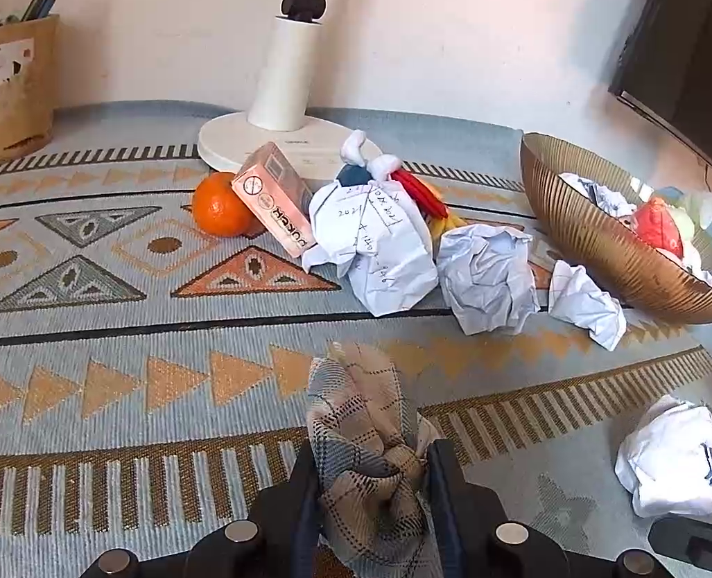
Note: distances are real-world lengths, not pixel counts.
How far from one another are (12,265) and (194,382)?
0.443 feet

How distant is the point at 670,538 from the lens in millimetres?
114

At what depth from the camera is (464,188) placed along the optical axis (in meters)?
0.40

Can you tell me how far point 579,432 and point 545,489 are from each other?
4.6 cm

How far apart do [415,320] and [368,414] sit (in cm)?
11.2

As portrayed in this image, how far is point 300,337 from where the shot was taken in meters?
0.19

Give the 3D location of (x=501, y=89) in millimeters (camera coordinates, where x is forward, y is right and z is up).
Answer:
(471, 176, 254)

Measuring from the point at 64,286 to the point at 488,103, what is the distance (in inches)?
19.24

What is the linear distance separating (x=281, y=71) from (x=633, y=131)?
57.8cm

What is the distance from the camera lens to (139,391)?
0.474 feet

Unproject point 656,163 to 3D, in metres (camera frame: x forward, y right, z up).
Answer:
(0.629, 0.551, 0.256)

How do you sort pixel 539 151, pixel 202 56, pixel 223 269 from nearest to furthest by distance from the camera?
pixel 223 269, pixel 202 56, pixel 539 151

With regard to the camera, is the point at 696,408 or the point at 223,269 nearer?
the point at 696,408

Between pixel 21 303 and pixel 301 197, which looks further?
pixel 301 197

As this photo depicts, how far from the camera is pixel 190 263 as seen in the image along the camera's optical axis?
21.1cm

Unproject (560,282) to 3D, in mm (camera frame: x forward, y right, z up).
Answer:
(268, 139, 7)

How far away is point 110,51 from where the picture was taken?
0.31 meters

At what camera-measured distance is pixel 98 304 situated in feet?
0.56

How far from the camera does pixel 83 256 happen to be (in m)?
0.19

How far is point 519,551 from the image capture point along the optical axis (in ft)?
0.21

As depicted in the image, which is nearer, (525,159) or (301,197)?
(301,197)

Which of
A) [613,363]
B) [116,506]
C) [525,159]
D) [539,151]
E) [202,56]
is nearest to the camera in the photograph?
[116,506]

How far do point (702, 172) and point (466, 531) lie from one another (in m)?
0.99
